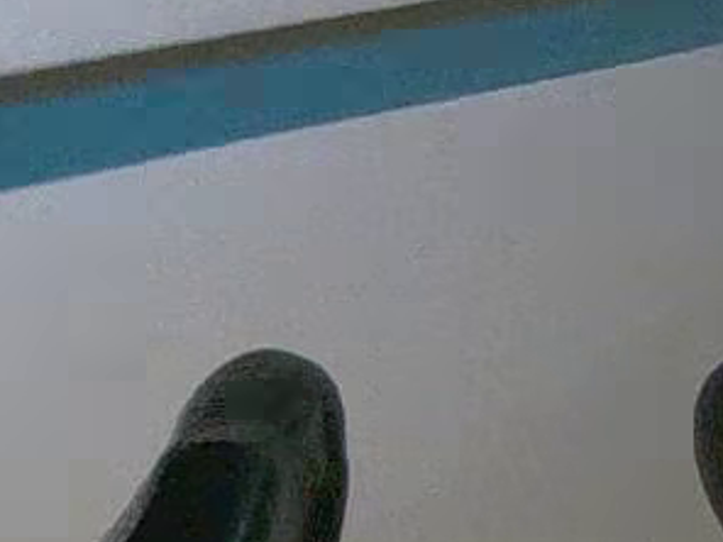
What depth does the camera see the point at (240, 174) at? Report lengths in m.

The point at (240, 174) sits about 0.392m away.

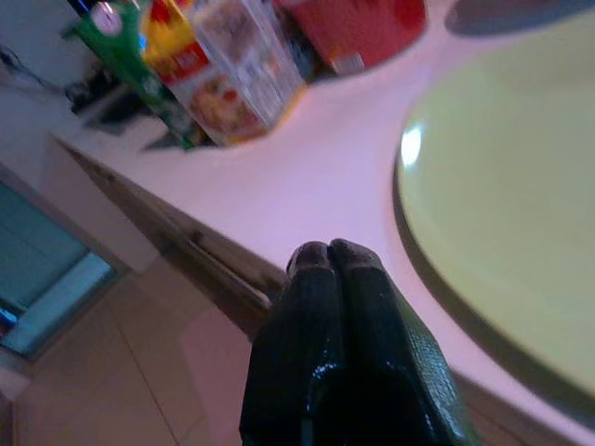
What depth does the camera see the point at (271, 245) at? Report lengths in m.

The point at (271, 245) sits about 0.245m away.

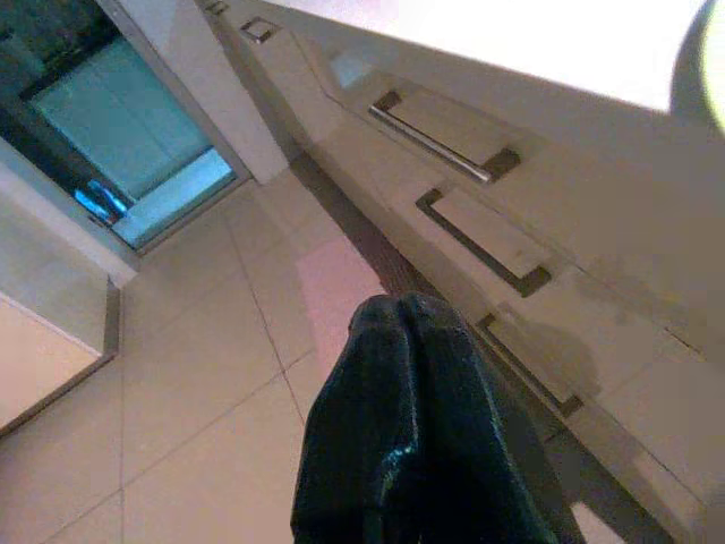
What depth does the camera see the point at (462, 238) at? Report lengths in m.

The point at (462, 238) sits about 0.519m away.

